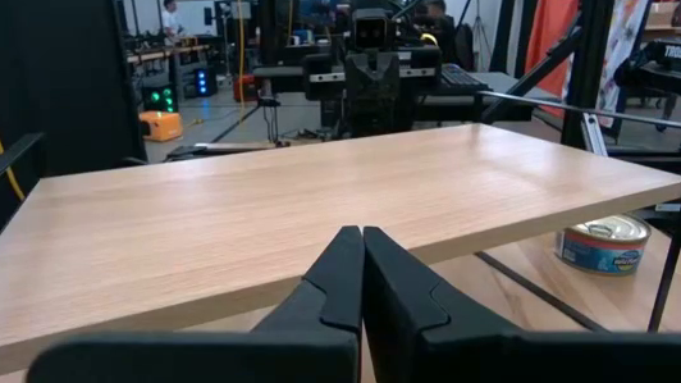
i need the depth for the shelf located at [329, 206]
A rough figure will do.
Estimated at 25 centimeters.
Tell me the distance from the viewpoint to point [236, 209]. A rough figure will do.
Estimated at 24 centimeters.
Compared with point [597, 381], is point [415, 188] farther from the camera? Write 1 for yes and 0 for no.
1
